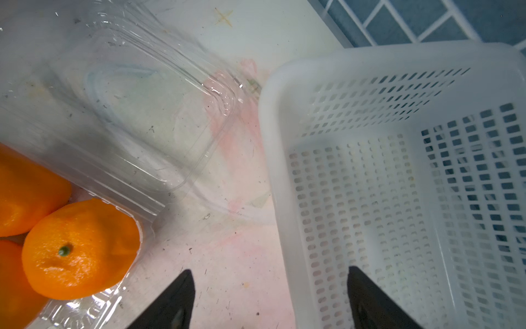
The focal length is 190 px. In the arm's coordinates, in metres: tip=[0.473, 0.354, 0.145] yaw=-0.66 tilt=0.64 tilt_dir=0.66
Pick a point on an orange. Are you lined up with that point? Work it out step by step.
Orange: pixel (77, 247)
Going straight down, the gripper lands at: (245, 232)
Error right in the picture ≈ -0.134 m
Error up in the picture ≈ 0.001 m
Picture right, in the arm's axes = (cos(yaw), sin(yaw)) = (cos(-0.66), sin(-0.66)) = (0.790, -0.613)
Picture up, in the arm's axes = (-sin(yaw), cos(yaw)) = (0.613, 0.790)
Move = error right · picture right + error up · picture up = -0.134 · (0.790, -0.613) + 0.001 · (0.613, 0.790) = (-0.105, 0.083) m
Target = tip + move = (0.473, 0.354) + (-0.105, 0.083) = (0.368, 0.437) m
Distance to move = √((-0.105)² + 0.083²) = 0.134 m
Lined up (within 0.02 m)? 0.134 ≥ 0.02, so no
